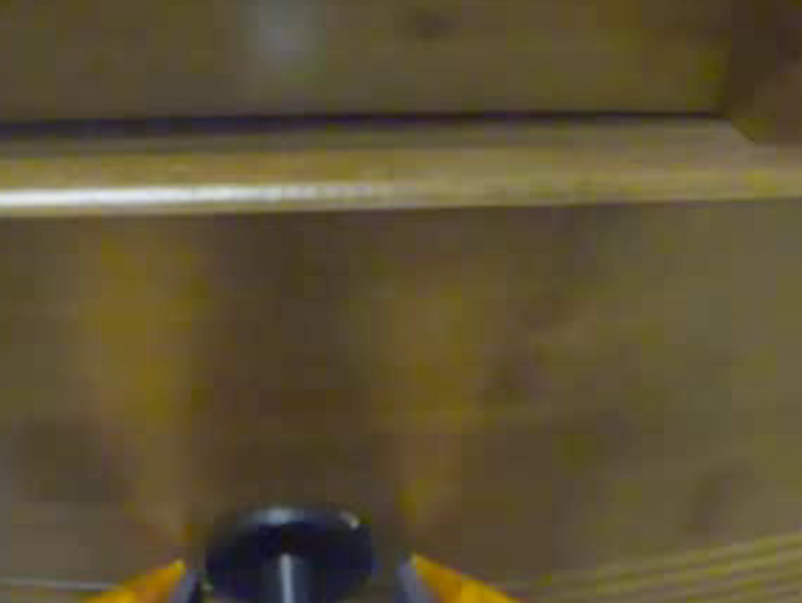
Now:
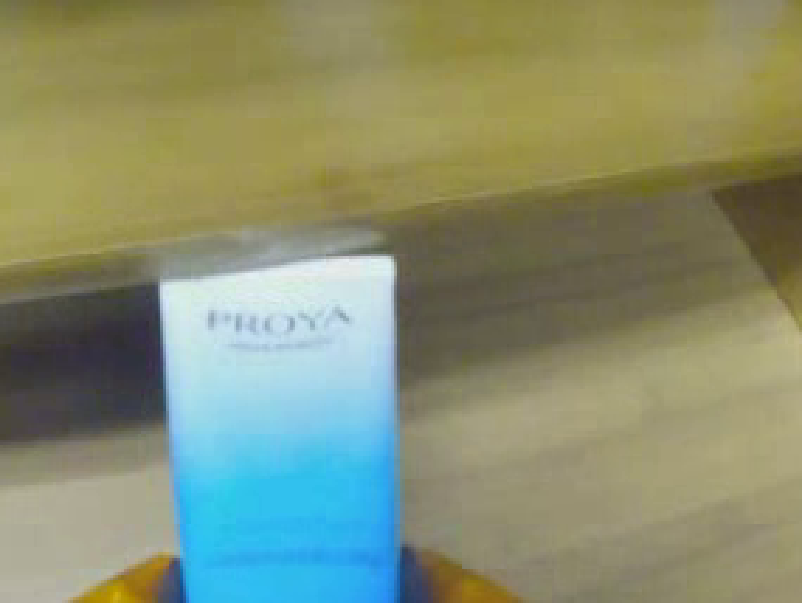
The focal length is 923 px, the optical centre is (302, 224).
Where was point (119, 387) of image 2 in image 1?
hidden
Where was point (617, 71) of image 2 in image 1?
out of view
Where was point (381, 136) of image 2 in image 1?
out of view
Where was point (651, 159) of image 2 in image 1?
out of view
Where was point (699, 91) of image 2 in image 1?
out of view
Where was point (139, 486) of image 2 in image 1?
hidden
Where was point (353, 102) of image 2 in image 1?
out of view
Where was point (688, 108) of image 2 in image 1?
out of view
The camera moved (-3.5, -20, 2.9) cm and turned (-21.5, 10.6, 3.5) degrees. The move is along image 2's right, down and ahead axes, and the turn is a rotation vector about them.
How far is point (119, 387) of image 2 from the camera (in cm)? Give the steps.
Same point in image 1: hidden, so can't triangulate
Depth ≈ 29.3 cm
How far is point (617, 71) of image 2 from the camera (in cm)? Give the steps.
Same point in image 1: out of view, so can't triangulate
Depth ≈ 23.8 cm
